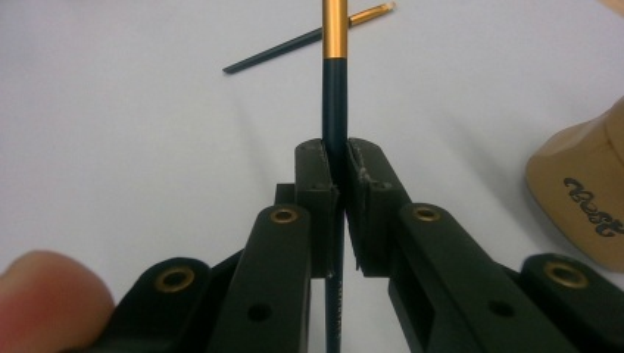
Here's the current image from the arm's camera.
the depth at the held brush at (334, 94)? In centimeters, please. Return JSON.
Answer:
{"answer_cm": 9.1}
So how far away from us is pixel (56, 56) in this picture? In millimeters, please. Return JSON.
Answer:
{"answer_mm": 264}
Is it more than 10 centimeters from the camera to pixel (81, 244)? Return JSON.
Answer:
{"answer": true}
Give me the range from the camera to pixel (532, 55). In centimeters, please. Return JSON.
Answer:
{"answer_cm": 24.1}
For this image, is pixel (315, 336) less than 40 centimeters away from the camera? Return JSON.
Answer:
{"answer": true}
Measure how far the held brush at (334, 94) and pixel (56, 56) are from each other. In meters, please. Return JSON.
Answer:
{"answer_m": 0.290}
